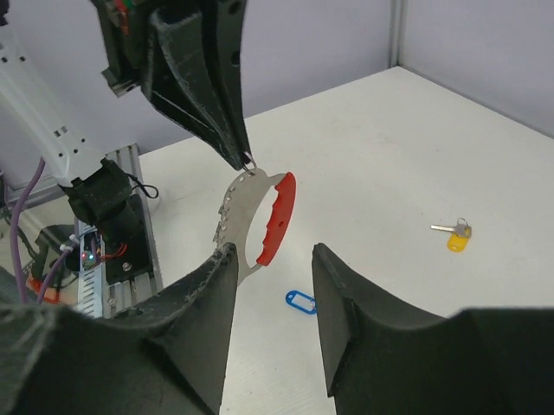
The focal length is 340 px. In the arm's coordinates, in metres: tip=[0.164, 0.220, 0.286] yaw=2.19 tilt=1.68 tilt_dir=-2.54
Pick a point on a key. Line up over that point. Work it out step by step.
Key: at (462, 229)
Spot straight below the gripper: below the picture
Error right in the picture ≈ 0.219 m
Error up in the picture ≈ 0.228 m
Picture right, in the arm's axes = (cos(yaw), sin(yaw)) = (cos(2.19), sin(2.19)) = (-0.580, 0.814)
Picture up, in the arm's axes = (-sin(yaw), cos(yaw)) = (-0.814, -0.580)
Move = error right × picture right + error up × picture up = 0.219 × (-0.580, 0.814) + 0.228 × (-0.814, -0.580) = (-0.313, 0.046) m
Goal = tip + move = (0.164, 0.220) + (-0.313, 0.046) = (-0.149, 0.266) m
Distance to move = √((-0.313)² + 0.046²) = 0.316 m
Lined up already (within 0.02 m)? 0.316 ≥ 0.02, so no
